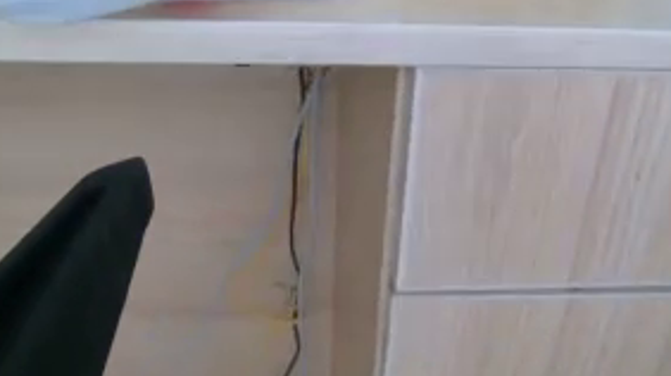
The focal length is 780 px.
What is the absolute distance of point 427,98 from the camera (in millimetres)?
349

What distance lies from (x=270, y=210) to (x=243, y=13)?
578mm

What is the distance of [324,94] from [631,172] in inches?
17.73

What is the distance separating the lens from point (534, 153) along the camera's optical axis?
36.7 centimetres

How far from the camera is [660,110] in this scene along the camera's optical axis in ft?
1.162

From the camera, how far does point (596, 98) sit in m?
0.350

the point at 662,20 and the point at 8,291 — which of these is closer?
the point at 8,291

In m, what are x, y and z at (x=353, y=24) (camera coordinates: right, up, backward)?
(0.007, 0.067, -0.323)

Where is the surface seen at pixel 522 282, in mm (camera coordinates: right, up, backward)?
(102, -52, -420)

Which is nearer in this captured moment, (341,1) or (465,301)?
(341,1)

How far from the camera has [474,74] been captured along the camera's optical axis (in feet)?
1.119

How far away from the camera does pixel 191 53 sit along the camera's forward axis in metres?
0.331

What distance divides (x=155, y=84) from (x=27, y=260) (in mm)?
726

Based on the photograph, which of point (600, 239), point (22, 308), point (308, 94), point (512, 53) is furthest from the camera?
point (308, 94)

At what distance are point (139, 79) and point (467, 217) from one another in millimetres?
502

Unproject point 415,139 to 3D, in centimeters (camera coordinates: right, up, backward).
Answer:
(3.7, 2.2, -36.3)

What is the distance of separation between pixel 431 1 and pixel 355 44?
1.72 inches

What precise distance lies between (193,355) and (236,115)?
1.248ft

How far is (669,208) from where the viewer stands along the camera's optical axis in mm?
391

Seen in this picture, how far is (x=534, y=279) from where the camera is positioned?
419mm

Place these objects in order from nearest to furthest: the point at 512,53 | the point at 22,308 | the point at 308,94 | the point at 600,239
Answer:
the point at 22,308 < the point at 512,53 < the point at 600,239 < the point at 308,94

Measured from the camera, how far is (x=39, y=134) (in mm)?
840
